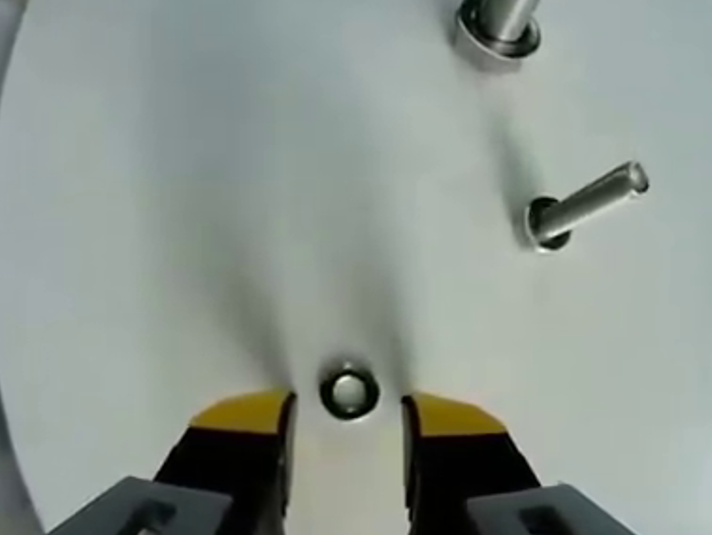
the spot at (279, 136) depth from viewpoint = 0.140 metres
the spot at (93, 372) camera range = 0.126 metres
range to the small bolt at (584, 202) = 0.103 metres
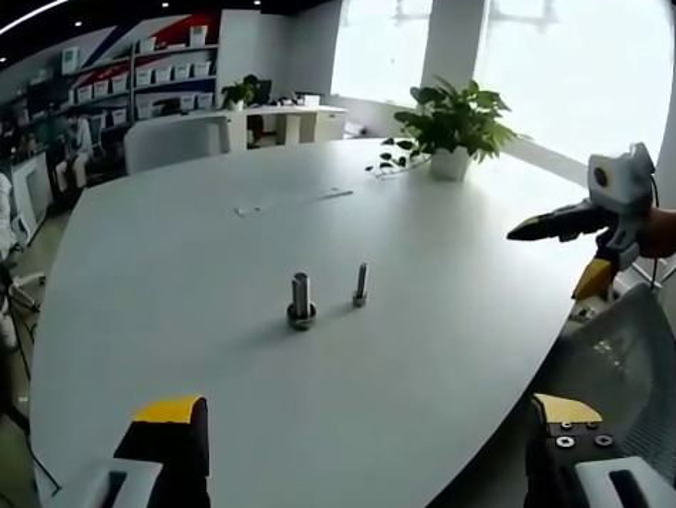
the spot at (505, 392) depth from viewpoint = 0.274 metres
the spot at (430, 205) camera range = 0.741 metres
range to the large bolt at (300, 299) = 0.335 metres
